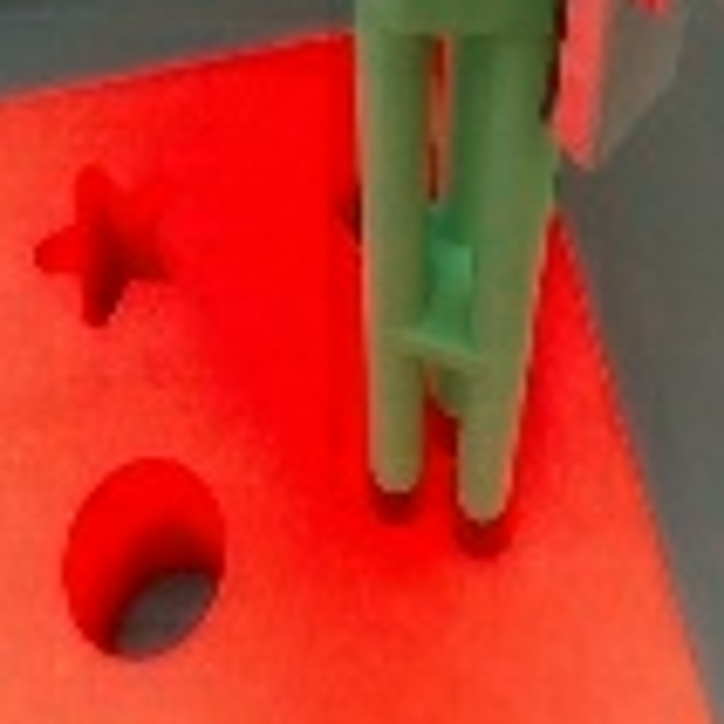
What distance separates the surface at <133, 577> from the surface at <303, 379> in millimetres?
61

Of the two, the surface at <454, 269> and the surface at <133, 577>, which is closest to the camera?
surface at <454, 269>

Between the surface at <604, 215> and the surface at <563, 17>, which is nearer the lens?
surface at <563, 17>

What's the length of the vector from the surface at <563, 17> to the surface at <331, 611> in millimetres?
135

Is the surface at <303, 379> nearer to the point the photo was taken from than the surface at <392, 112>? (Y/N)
N

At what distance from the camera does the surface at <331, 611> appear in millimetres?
238

